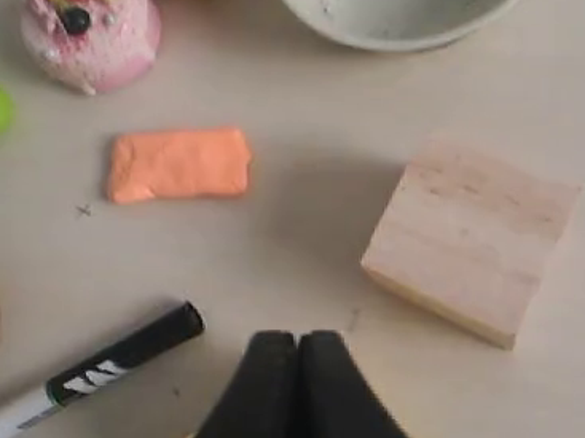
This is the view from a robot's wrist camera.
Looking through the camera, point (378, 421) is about 9.1 cm away.
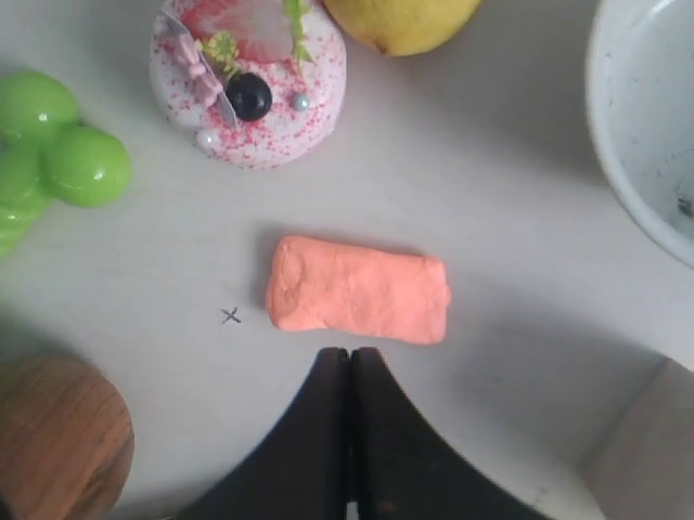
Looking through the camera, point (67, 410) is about 19.6 cm away.
